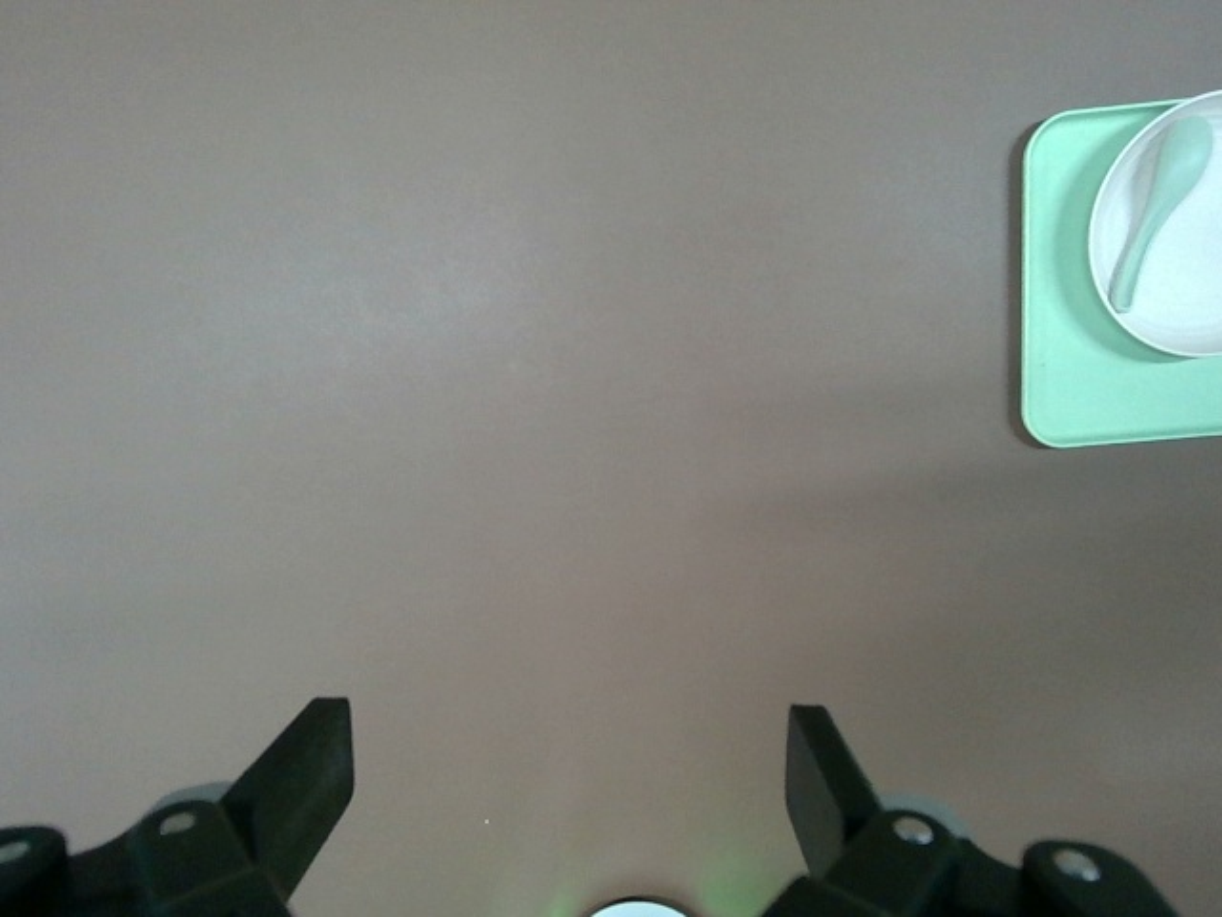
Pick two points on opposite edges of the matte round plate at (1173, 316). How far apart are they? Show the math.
True span ≈ 17.2 cm
Opposite edges: (1155, 121), (1155, 346)
Apparent span = 346 - 121 = 225 px
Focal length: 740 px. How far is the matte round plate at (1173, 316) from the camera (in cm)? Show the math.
Depth = focal length × true span / apparent span = 740 × 17.2 / 225 = 56.6 cm
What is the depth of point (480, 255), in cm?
61.4
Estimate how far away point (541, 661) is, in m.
0.67
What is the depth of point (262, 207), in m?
0.61
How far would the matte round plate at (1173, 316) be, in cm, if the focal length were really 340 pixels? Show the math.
Depth = focal length × true span / apparent span = 340 × 17.2 / 225 = 26.0 cm
